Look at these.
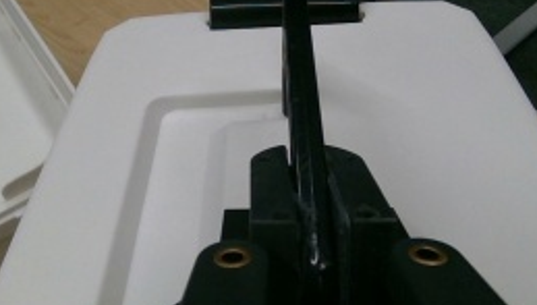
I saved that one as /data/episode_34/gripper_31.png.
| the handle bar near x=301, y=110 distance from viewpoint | 11.1 centimeters. |
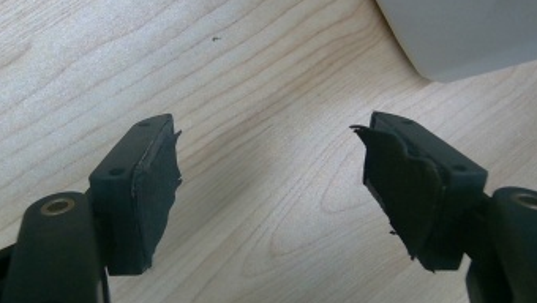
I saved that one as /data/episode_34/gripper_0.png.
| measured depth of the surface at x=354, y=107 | 16.3 centimeters. |
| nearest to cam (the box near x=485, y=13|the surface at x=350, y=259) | The box near x=485, y=13. |
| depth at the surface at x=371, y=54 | 16.5 centimeters. |
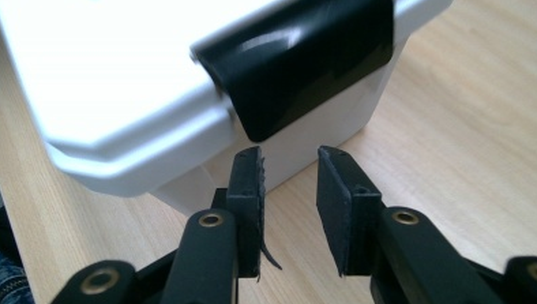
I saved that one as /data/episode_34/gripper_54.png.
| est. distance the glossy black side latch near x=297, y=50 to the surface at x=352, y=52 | 2.4 centimeters. |
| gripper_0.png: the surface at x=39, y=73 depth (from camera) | 13.6 centimeters. |
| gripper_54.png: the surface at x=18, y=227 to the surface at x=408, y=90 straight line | 32.9 centimeters. |
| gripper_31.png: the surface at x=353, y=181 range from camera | 8.9 centimeters. |
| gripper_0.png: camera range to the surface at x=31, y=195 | 13.5 centimeters. |
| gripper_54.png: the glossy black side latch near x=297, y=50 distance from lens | 10.4 centimeters. |
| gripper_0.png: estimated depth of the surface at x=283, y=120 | 15.6 centimeters. |
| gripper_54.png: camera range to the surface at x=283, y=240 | 20.2 centimeters. |
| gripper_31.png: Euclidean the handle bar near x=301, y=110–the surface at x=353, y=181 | 2.9 centimeters. |
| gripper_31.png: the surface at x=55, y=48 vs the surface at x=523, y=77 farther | The surface at x=523, y=77. |
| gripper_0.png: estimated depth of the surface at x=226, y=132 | 15.1 centimeters. |
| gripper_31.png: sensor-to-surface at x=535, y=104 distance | 125.8 centimeters. |
